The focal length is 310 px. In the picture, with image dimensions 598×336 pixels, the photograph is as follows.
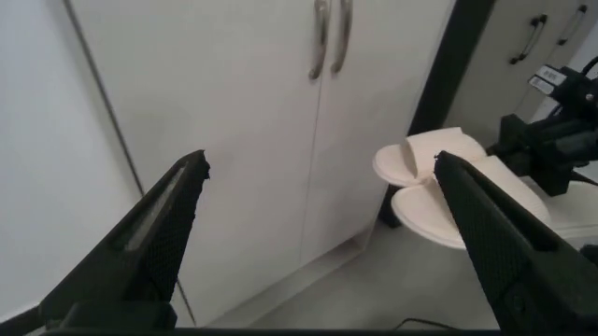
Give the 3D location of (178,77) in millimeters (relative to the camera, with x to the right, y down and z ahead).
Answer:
(-76, -62, 197)

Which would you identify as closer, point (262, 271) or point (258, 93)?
point (258, 93)

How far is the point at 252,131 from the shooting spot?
263mm

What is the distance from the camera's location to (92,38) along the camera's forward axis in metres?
0.156

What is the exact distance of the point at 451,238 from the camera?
0.224 m

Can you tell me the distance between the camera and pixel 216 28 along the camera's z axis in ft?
0.642

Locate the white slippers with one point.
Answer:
(425,204)

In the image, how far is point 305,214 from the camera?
0.410m

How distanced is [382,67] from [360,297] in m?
0.578

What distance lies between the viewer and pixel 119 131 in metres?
0.189

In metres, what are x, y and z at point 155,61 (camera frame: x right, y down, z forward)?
(-0.085, -0.068, 0.182)

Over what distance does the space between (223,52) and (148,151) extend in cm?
8.6

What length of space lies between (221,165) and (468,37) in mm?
450

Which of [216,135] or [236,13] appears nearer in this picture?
[236,13]

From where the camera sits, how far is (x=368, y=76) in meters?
0.330

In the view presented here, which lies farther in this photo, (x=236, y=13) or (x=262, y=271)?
(x=262, y=271)

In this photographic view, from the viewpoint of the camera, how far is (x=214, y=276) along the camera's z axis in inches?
13.86

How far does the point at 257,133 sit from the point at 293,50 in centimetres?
7.5
